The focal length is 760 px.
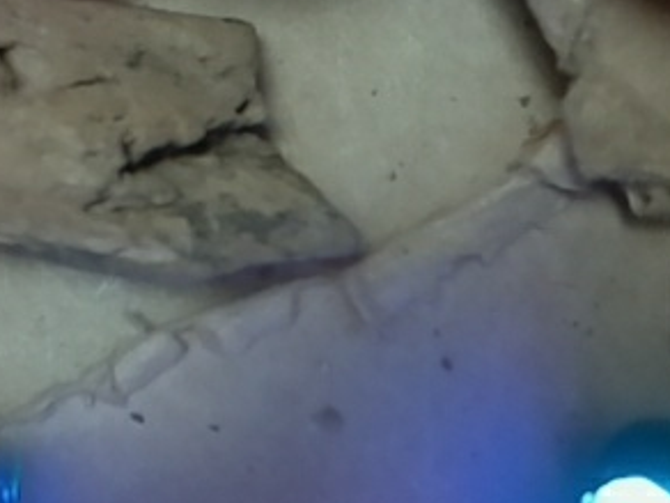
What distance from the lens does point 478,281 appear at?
7.0cm

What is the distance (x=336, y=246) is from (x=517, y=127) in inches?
0.86

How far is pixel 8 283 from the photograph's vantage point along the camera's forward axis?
0.065 metres

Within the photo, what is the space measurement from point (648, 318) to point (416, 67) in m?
0.031

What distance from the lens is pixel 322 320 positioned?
68 mm

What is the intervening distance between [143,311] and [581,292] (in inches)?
1.57

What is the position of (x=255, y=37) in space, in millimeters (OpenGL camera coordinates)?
(-7, 18, -64)

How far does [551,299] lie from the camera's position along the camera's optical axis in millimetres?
71

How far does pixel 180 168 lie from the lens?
57 mm

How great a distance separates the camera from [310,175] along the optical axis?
0.069 meters

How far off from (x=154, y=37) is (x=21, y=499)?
0.136 ft

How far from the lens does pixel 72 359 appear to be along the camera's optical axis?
6.5cm

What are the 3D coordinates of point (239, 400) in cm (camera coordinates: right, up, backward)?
(-0.8, -1.3, -6.7)

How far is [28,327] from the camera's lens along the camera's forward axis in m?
0.065

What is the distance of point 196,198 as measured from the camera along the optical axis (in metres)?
0.057

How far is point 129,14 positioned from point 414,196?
30 mm

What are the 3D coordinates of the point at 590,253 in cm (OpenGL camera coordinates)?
(2.4, 0.0, -7.1)
